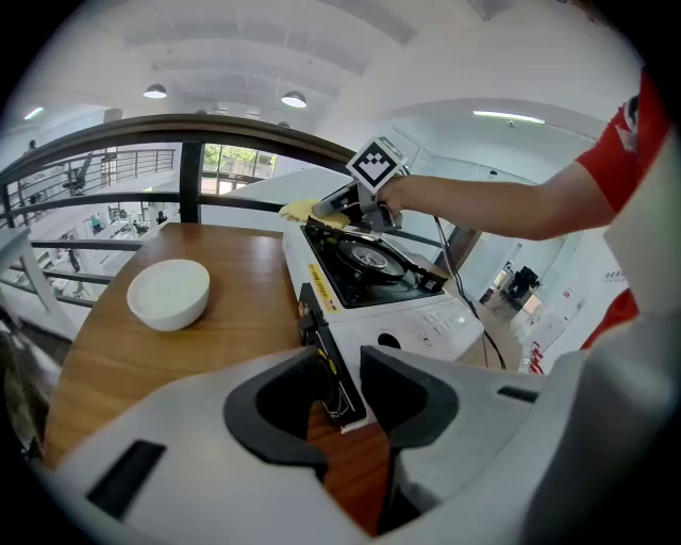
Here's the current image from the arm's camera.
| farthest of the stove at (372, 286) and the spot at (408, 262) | The spot at (408, 262). |
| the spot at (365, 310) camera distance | 16 centimetres. |
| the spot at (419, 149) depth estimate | 308 centimetres. |
